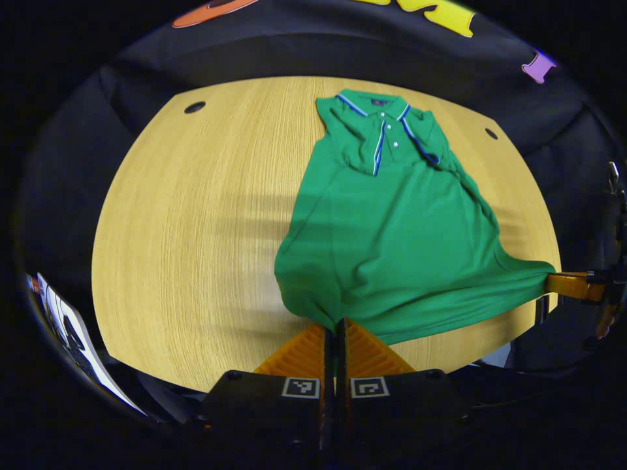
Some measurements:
Operator: Next: pixel (x=187, y=279) or pixel (x=194, y=204), which is closer to the camera?
Robot: pixel (x=187, y=279)
Operator: Estimate depth: pixel (x=442, y=295). Give it in mm. Roughly is fine. Number only.
Robot: 208
Operator: depth of pixel (x=279, y=275)
Give it in mm. Roughly is fine. Number only.
Robot: 233
Operator: does the camera sit more than 100 mm from pixel (x=226, y=247)
Write 1 for yes and 0 for no.
Robot: 1
Operator: Estimate how far from the lens pixel (x=428, y=364) is. Give it in mm. Roughly is fine. Number only.
Robot: 194
Operator: what depth is pixel (x=272, y=307) at
Give it in mm. Roughly is fine. Number only.
Robot: 224
